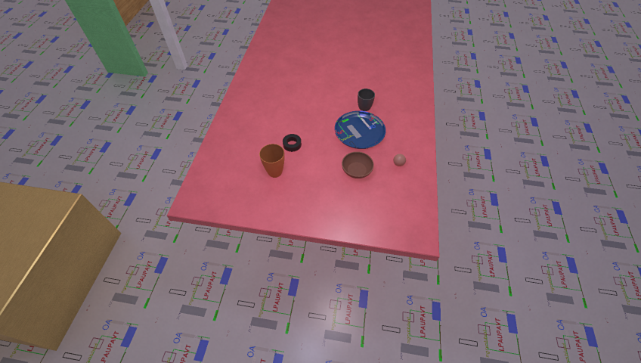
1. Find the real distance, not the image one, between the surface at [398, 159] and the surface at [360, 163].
around 114 mm
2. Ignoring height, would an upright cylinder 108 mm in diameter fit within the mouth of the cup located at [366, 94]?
no
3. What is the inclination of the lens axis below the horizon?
around 55 degrees
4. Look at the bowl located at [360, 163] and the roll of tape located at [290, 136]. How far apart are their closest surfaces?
around 148 mm
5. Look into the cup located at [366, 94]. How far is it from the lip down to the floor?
around 48 mm
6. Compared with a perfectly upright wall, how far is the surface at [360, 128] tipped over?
around 90 degrees
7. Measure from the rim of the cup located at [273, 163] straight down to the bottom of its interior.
around 79 mm
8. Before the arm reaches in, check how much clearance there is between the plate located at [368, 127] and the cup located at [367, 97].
around 13 mm
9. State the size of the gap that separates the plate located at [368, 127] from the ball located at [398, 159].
around 70 mm
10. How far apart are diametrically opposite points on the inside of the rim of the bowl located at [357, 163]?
around 88 mm
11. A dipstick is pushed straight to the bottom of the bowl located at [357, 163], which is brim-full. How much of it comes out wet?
around 28 mm
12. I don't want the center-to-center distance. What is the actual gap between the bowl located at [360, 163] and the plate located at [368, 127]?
around 33 mm
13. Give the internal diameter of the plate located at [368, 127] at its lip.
around 157 mm
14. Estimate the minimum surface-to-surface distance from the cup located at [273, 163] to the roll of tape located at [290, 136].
around 61 mm
